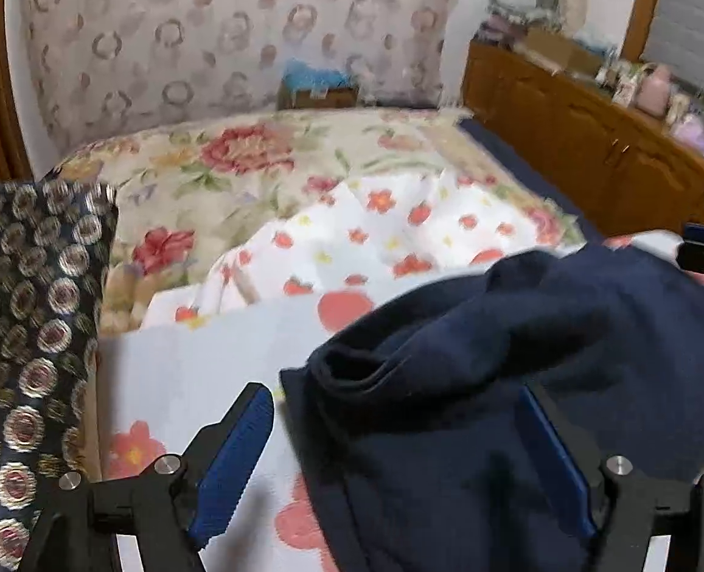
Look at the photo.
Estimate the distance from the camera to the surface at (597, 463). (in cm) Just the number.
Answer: 6.3
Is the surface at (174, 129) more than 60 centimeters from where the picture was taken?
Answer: Yes
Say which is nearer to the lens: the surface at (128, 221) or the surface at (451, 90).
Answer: surface at (128, 221)
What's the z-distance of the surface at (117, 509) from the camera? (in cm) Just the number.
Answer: 5.7
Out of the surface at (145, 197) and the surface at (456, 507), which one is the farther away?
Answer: surface at (145, 197)
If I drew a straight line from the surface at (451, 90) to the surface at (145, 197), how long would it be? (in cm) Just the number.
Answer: 175.5
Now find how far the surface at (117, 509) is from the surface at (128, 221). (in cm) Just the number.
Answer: 76.1
